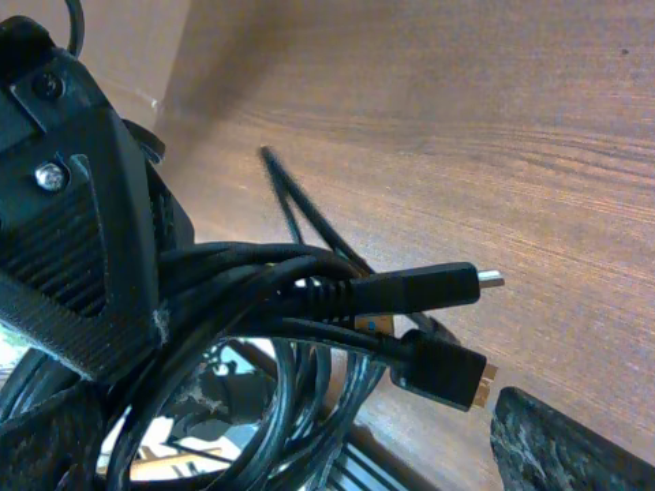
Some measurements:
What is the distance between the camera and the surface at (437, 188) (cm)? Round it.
48
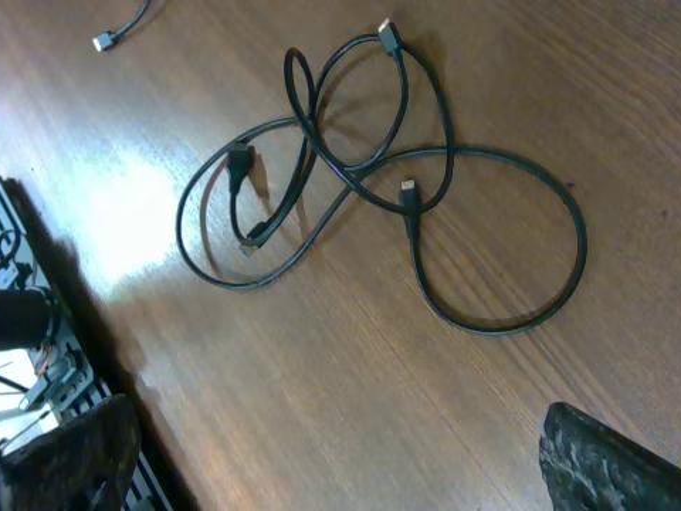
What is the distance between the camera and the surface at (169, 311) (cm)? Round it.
46
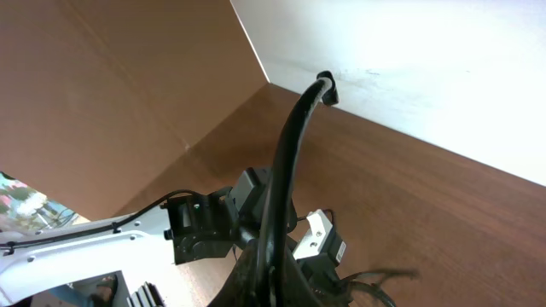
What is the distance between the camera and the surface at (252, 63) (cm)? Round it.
106
